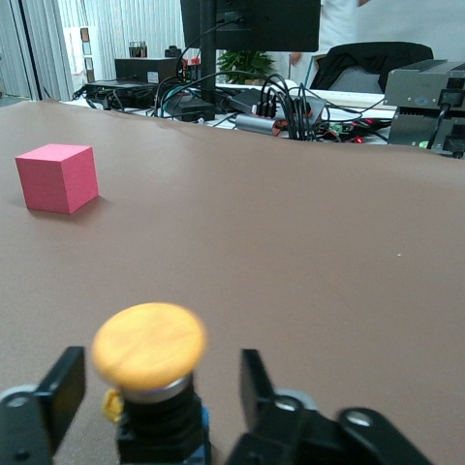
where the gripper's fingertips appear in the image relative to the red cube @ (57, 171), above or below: below
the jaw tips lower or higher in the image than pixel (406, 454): higher
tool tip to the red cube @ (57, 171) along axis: 0.225 metres
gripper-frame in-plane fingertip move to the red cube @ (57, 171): left by 0.120 metres, then up by 0.108 metres
